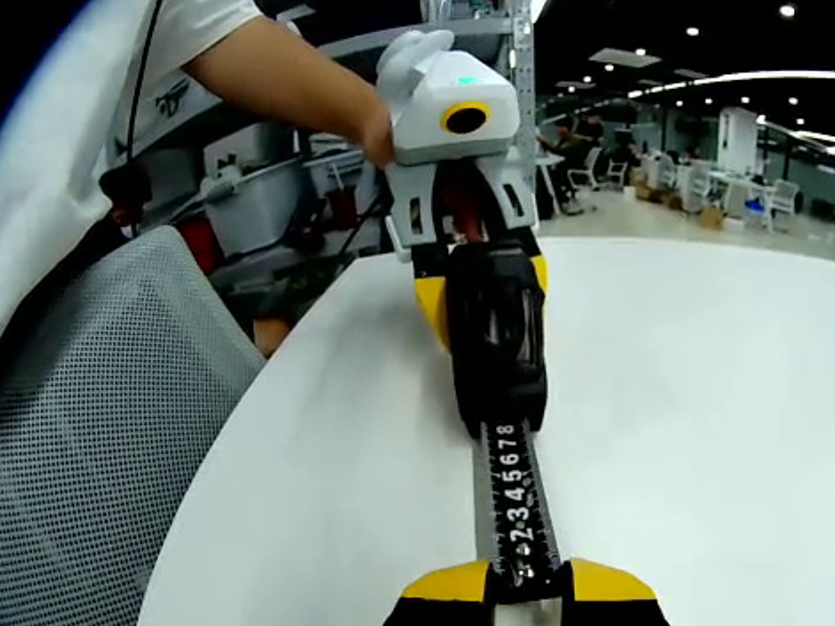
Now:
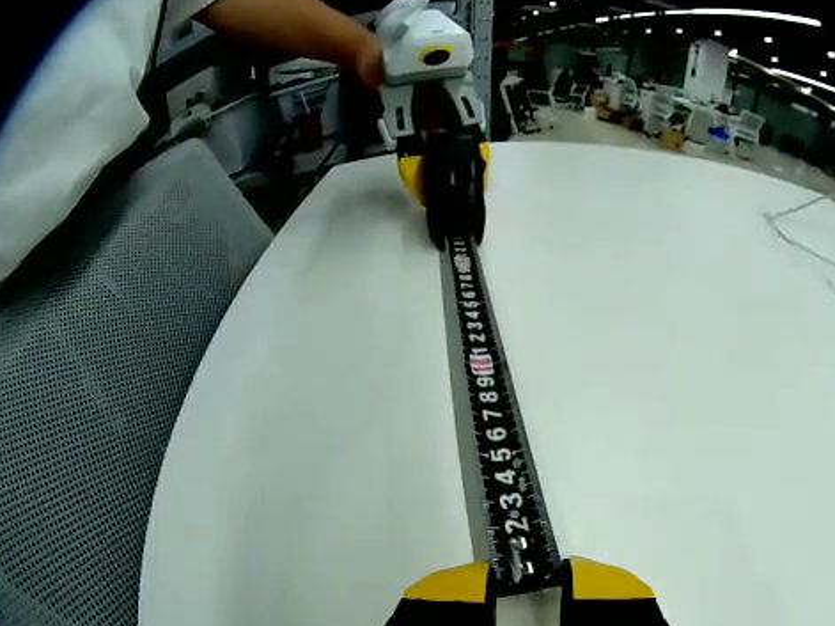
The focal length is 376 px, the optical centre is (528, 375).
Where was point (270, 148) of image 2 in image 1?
[300, 223]
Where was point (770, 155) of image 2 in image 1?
[803, 223]
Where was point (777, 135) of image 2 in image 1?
[808, 201]
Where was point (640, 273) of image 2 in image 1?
[760, 477]
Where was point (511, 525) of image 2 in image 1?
moved
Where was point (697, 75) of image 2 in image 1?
[729, 146]
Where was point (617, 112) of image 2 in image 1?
[656, 191]
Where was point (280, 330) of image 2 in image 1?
[240, 560]
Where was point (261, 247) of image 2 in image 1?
[246, 377]
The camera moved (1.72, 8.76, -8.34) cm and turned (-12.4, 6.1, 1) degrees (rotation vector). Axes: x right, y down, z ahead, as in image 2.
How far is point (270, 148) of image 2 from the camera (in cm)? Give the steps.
Same point in image 1: (300, 223)
Lens distortion: too large to triangulate
Depth by eye ~ 81.1 cm
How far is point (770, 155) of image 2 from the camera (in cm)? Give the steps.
Same point in image 1: (803, 223)
Lens distortion: too large to triangulate
Depth by eye ~ 330.8 cm
